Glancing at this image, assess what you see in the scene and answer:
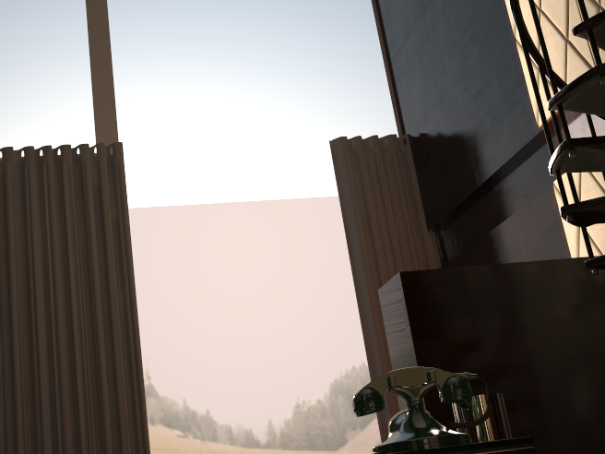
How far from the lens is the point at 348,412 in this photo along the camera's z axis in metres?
6.56

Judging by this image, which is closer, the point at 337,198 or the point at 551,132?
the point at 551,132

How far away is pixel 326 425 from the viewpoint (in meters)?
6.48

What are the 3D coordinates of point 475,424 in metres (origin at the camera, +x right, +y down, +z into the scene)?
(0.26, 0.30, 1.24)

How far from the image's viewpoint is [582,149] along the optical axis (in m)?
2.90

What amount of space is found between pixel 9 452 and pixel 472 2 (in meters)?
4.27

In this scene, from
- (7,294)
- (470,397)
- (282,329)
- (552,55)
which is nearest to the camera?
(470,397)

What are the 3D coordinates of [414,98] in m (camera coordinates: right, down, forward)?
(0.88, -1.01, 6.56)

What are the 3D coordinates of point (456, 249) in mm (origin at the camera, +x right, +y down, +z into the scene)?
(1137, 169, 6156)

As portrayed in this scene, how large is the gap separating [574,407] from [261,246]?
3.56m

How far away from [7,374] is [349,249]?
268 centimetres

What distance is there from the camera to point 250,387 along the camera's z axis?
644cm

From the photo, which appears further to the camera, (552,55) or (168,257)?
(168,257)

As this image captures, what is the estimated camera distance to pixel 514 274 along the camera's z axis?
12.8 feet

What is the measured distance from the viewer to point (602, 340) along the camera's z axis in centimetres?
389

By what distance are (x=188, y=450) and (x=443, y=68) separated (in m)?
3.42

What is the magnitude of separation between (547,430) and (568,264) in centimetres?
81

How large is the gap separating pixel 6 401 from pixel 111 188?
171 cm

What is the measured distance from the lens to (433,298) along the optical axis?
12.4 feet

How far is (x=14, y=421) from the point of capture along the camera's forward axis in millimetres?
5275

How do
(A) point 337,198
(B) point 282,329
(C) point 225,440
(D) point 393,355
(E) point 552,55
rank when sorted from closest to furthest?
(D) point 393,355 → (E) point 552,55 → (C) point 225,440 → (B) point 282,329 → (A) point 337,198

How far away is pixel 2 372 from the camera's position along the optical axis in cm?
539

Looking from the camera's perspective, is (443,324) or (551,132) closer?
(443,324)
